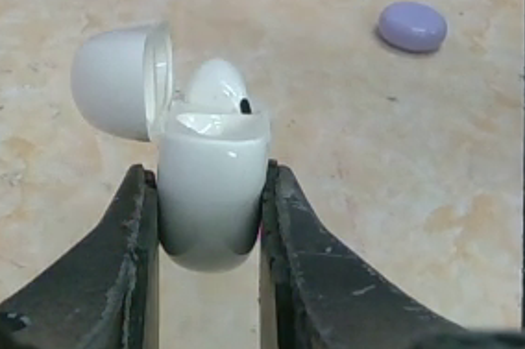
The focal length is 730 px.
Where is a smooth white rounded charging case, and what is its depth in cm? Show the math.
Pixel: (211, 163)
Edge pixels: (123, 30), (254, 243)
Size in pixels = sqrt((254 - 123)^2 + (243 - 30)^2) = 250 px
Actual size: about 4.5 cm
Depth = focal length * actual size / size in pixels = 730 * 4.5 / 250 = 13.1 cm
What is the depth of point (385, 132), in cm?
44.8
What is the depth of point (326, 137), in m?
0.438
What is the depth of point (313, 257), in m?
0.096
